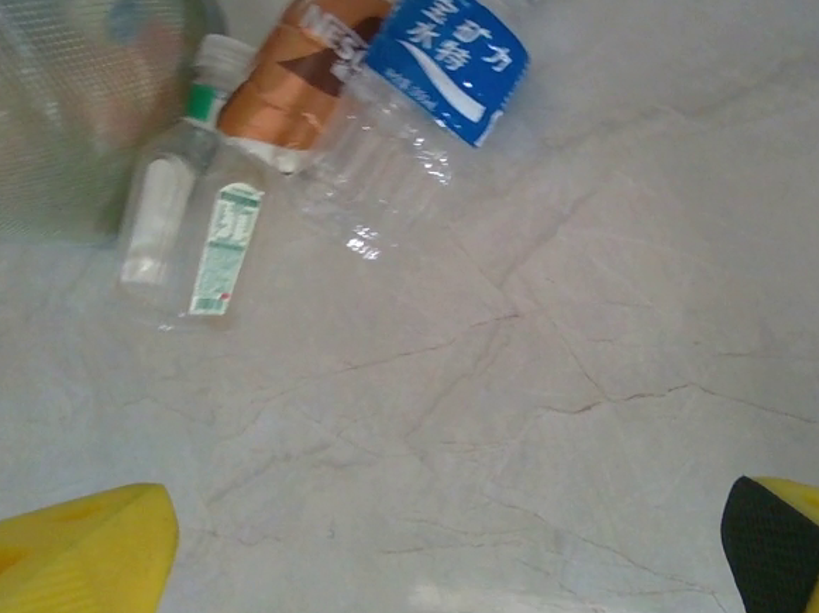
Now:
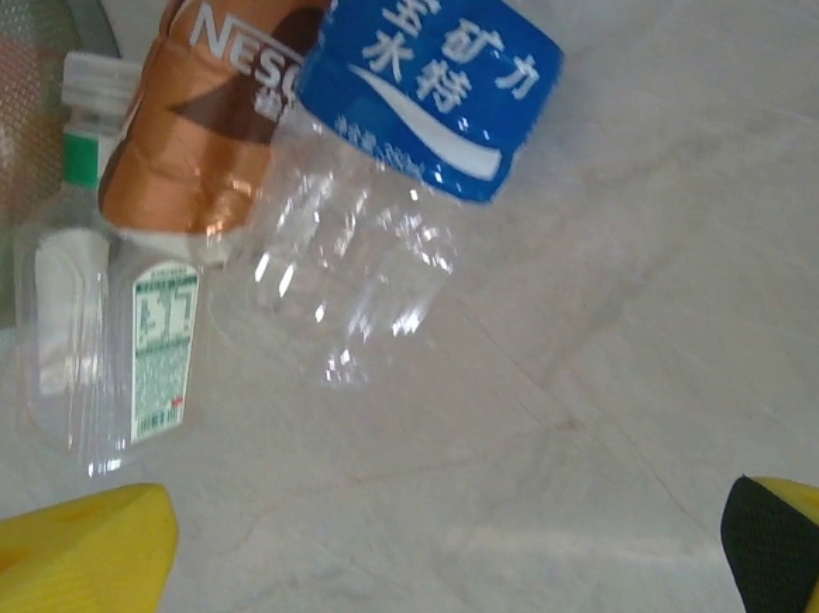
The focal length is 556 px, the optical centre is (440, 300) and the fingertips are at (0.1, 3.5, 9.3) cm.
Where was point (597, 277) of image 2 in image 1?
[541, 210]
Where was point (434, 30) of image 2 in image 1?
[451, 22]
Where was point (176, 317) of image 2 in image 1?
[239, 228]
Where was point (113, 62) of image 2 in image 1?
[237, 43]
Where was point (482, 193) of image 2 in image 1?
[472, 135]
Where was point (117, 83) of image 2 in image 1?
[237, 57]
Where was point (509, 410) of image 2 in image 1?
[473, 305]
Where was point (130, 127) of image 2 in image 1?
[251, 74]
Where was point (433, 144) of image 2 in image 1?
[444, 91]
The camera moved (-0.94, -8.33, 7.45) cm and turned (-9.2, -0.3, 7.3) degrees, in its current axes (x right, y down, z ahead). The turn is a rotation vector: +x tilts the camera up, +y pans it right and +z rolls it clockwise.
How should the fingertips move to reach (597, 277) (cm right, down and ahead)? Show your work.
Match in image 1: (541, 210)
Lens distortion: small
With the camera's turn undone = (541, 210) rotated by (9.2, 0.3, -7.3) degrees = (530, 102)
Parallax in y = 102 - 277 = -175 px
Pixels from centre = 102 - 300 = -198 px
Depth = (focal length × move down - pixels from centre × move ahead) / parallax = (556 × (-8.33) - (-198) × 7.45) / (-175) = (-4631.48 - (-1475.1)) / (-175) = -3156.38 / (-175) = 18.0 cm
Right of the camera = (x - centre x) × depth / focal length = (597 - 440) × 18.0 / 556 = 5.1 cm
Down from the camera = (y - centre y) × depth / focal length = (277 - 300) × 18.0 / 556 = -0.7 cm
From the fingertips = (right, down, depth) - fingertips = (5.1, -0.7, 18.0) - (0.1, 3.5, 9.3) = (5.0, -4.2, 8.7) cm
If I closed now, would that point be between the fingertips? no
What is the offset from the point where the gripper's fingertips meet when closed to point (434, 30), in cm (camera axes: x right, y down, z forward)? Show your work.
Match in image 1: (451, 22)
Lens distortion: small
With the camera's turn undone = (451, 22) rotated by (9.2, 0.3, -7.3) degrees = (410, -99)
Parallax in y = -99 - 30 = -129 px
Pixels from centre = -99 - 300 = -399 px
Depth = (focal length × move down - pixels from centre × move ahead) / parallax = (556 × (-8.33) - (-399) × 7.45) / (-129) = (-4631.48 - (-2972.55)) / (-129) = -1658.93 / (-129) = 12.9 cm
Right of the camera = (x - centre x) × depth / focal length = (434 - 440) × 12.9 / 556 = -0.1 cm
Down from the camera = (y - centre y) × depth / focal length = (30 - 300) × 12.9 / 556 = -6.3 cm
From the fingertips = (right, down, depth) - fingertips = (-0.1, -6.3, 12.9) - (0.1, 3.5, 9.3) = (-0.2, -9.8, 3.6) cm
If I closed now, would that point be between the fingertips? no
